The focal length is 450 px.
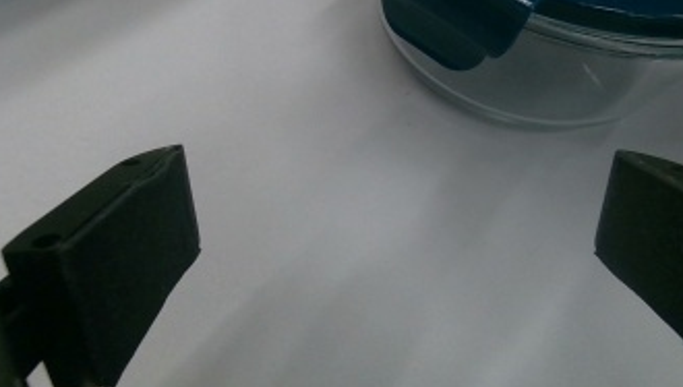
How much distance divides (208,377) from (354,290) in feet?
0.15

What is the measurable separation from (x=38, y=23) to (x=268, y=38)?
9.1cm

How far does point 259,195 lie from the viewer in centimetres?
15.0

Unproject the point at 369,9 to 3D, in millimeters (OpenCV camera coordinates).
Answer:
(13, -82, 198)

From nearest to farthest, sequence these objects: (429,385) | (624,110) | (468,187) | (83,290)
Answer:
(83,290) → (429,385) → (468,187) → (624,110)

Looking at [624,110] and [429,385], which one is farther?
[624,110]

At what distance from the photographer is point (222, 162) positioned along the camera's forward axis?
0.510ft

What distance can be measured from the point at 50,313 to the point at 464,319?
104mm

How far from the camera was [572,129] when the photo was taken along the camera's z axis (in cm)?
16.9

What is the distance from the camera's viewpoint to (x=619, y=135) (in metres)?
0.17

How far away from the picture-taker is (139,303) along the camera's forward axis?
7.7 centimetres

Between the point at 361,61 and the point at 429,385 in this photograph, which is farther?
the point at 361,61

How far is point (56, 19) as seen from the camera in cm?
18.5

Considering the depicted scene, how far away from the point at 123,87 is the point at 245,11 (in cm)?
6.1

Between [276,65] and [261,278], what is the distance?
0.09 metres

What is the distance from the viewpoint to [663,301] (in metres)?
0.08

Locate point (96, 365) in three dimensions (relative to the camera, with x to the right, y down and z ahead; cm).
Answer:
(-3.5, 2.5, 6.8)

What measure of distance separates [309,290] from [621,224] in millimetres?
84

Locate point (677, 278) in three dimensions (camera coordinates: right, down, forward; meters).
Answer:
(0.057, 0.014, 0.073)

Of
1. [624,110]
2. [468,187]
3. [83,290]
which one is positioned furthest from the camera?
[624,110]

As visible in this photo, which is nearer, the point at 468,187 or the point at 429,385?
the point at 429,385

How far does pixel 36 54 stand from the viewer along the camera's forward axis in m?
0.18

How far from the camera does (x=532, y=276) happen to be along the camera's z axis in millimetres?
139
